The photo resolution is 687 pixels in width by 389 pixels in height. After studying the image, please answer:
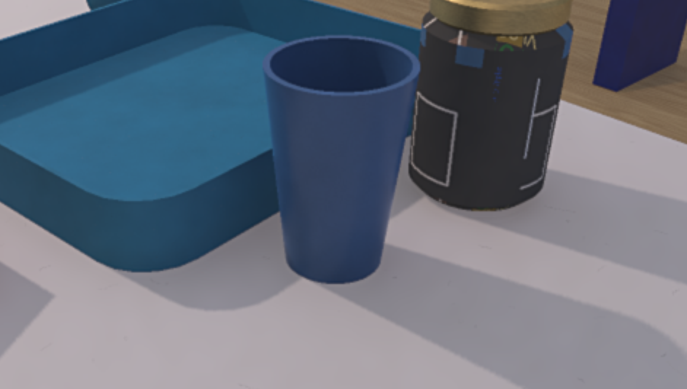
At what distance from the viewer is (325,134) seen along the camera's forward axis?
0.36 meters

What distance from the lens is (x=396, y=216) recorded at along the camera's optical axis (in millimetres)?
458

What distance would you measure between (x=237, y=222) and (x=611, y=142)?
24.3 cm

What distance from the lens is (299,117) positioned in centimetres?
35.6

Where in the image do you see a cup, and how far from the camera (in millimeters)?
(337,149), 360 millimeters

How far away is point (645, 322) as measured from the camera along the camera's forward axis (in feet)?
1.28

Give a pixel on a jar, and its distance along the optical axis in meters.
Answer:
(489, 85), 0.424 meters

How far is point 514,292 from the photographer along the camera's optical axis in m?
0.41

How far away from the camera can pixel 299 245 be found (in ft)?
1.30

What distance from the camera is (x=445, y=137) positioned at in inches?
17.54

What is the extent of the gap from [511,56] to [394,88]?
88mm

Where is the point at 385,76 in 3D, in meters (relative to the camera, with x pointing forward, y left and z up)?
(0.399, -0.019, 0.053)

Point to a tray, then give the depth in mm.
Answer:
(130, 117), 545 mm

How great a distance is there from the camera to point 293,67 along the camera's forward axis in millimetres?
396

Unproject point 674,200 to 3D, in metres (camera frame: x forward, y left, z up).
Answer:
(0.483, -0.175, -0.004)
